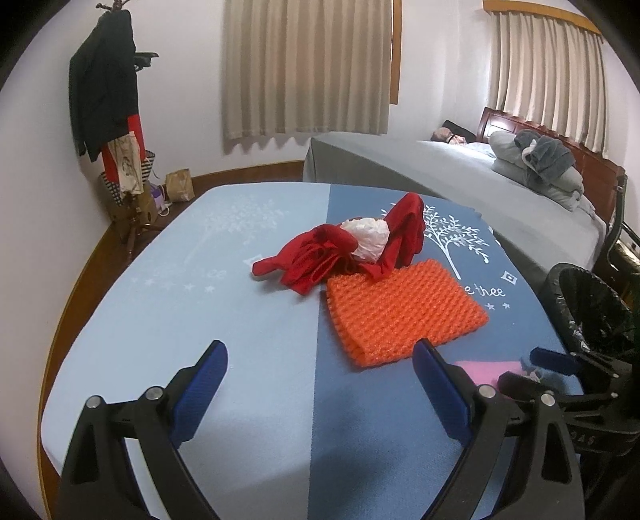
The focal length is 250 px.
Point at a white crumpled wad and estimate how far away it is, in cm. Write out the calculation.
Location: (370, 238)
Opposite edges: (364, 217), (364, 261)
Span in pixels = 261 - 217 = 44 px
True span ~ 4.4 cm
Depth = focal length * true span / span in pixels = 250 * 4.4 / 44 = 25.0 cm
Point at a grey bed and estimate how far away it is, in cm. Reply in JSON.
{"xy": [460, 180], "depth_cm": 82.9}
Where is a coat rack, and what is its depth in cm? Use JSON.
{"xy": [131, 230], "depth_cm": 110.5}
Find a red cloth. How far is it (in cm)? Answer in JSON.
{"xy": [328, 252], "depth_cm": 23.1}
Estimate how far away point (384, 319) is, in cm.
20.0
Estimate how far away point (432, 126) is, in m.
2.349
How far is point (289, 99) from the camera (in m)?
1.624
